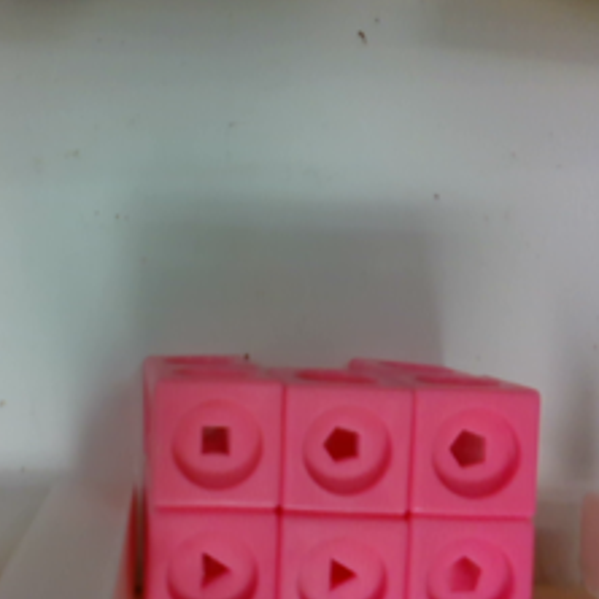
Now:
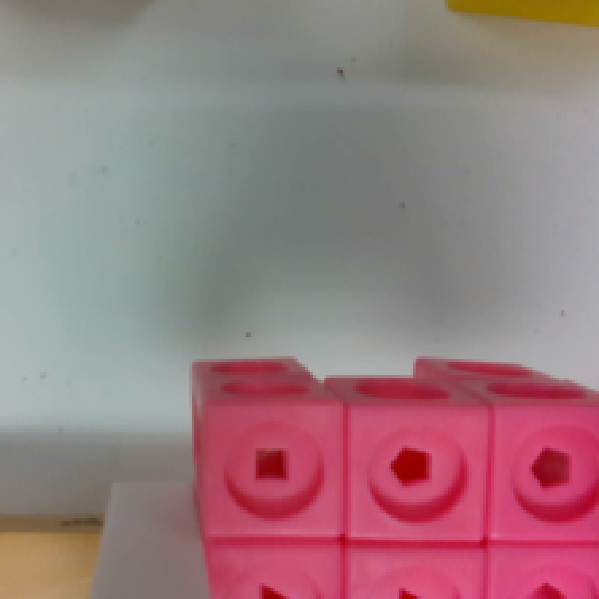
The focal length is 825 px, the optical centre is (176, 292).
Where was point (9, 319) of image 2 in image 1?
out of view
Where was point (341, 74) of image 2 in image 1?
[362, 37]
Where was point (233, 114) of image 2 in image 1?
[232, 87]
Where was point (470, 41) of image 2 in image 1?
[518, 0]
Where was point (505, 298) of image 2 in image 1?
[562, 309]
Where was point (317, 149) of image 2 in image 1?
[333, 129]
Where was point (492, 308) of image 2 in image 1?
[545, 322]
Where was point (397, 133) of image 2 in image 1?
[431, 110]
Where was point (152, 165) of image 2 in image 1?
[134, 149]
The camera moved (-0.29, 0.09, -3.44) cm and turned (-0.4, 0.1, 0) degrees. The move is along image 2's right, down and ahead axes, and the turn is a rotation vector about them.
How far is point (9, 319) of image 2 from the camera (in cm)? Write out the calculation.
Match in image 1: out of view, so can't triangulate
Depth by eye ≈ 19.5 cm
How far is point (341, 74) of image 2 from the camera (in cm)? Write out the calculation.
Match in image 1: (362, 37)
Lens distortion: small
Without the rotation = (362, 37) rotated by (0.4, -0.1, 0) degrees = (361, 31)
Disparity in y = 31 - 74 = -43 px
Pixels from centre = 31 - 292 = -261 px
Depth = (focal length × move down - pixels from centre × move ahead) / disparity = (825 × 0.09 - (-261) × (-3.44)) / (-43) = (74.25 - 897.84) / (-43) = -823.59 / (-43) = 19.2 cm
